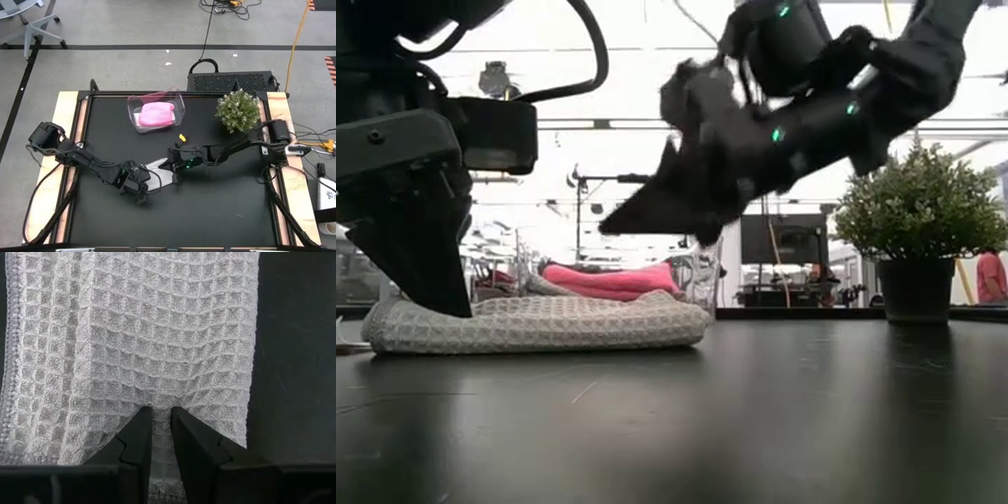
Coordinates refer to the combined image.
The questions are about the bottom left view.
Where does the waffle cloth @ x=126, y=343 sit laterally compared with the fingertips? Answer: left by 1.7 cm
